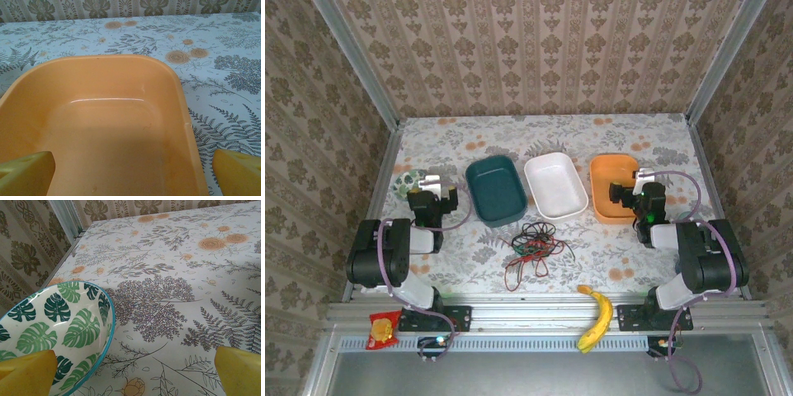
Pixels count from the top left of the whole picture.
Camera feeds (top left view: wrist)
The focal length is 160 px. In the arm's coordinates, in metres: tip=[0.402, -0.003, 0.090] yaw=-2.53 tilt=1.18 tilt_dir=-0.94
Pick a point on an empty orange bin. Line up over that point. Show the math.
Empty orange bin: at (179, 98)
Spot straight below the gripper: (137, 188)
Gap right in the image ≈ 0.039 m
Gap up in the image ≈ 0.052 m
Image right, in the arm's axes = (cos(yaw), sin(yaw)) = (cos(-2.53), sin(-2.53)) = (-0.819, -0.574)
Image up, in the arm's axes = (-sin(yaw), cos(yaw)) = (0.574, -0.819)
Move = gap right × image right + gap up × image up = 0.039 × (-0.819, -0.574) + 0.052 × (0.574, -0.819) = (-0.002, -0.065) m
New position = tip + move = (0.402, -0.003) + (-0.002, -0.065) = (0.400, -0.068) m
Length of the move = √((-0.002)² + (-0.065)²) = 0.065 m
Lined up to begin with (within 0.02 m)? 0.065 ≥ 0.02, so no
